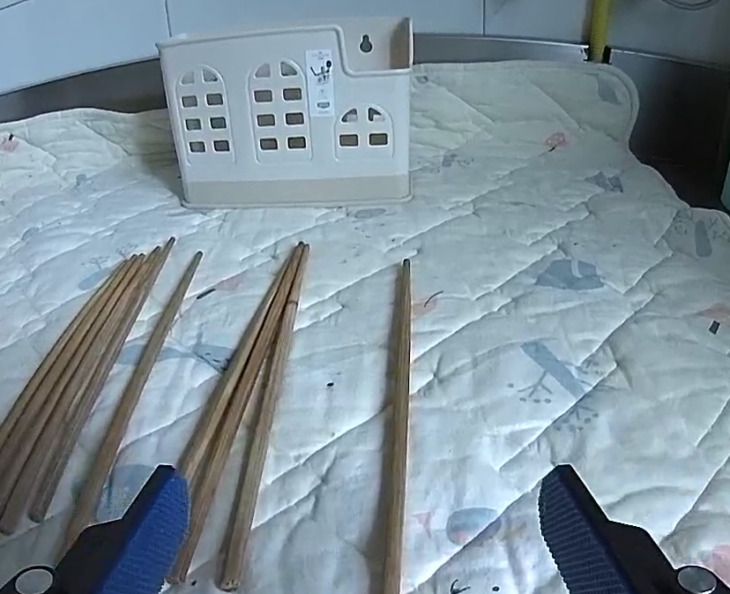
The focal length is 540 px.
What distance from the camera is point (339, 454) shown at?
0.221 m

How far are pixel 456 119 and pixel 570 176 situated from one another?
0.133 metres

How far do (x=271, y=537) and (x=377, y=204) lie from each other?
28.9cm

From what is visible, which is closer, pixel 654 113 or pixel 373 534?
pixel 373 534

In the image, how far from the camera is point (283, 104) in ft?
1.260

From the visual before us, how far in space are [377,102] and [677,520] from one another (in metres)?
0.331

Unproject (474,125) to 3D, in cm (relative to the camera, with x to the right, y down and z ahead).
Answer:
(11.2, -17.7, 53.2)

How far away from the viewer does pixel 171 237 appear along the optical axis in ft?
1.287

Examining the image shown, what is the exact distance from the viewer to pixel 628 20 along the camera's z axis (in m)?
0.486

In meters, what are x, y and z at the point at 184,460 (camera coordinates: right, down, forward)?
(-0.077, 0.069, 0.215)

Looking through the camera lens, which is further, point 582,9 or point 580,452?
point 582,9

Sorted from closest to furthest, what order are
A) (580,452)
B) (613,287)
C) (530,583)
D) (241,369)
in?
1. (530,583)
2. (580,452)
3. (241,369)
4. (613,287)

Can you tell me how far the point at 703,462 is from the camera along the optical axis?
199mm

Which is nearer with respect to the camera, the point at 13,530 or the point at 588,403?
the point at 13,530

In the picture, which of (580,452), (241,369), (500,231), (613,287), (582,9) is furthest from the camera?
(582,9)

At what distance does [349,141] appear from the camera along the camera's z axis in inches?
15.76

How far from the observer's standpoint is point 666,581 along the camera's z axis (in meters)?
0.066

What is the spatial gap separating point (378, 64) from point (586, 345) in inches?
11.06

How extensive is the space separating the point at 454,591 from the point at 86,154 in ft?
1.892

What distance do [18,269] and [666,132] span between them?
660mm

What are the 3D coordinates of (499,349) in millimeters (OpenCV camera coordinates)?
(69, 27, 271)

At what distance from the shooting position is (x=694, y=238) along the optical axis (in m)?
0.354

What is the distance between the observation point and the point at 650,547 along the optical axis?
75 millimetres
